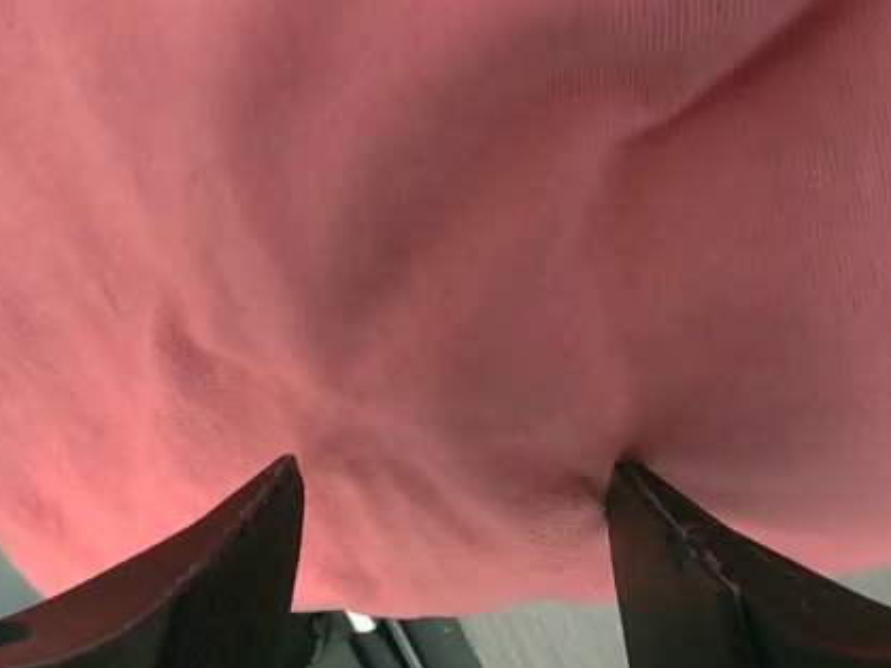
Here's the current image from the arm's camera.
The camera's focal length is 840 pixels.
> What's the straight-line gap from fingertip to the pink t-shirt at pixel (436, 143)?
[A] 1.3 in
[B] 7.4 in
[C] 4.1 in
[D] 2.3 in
[D]
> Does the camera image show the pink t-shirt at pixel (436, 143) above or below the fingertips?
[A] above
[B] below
[A]
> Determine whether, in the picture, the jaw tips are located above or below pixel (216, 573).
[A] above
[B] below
[A]
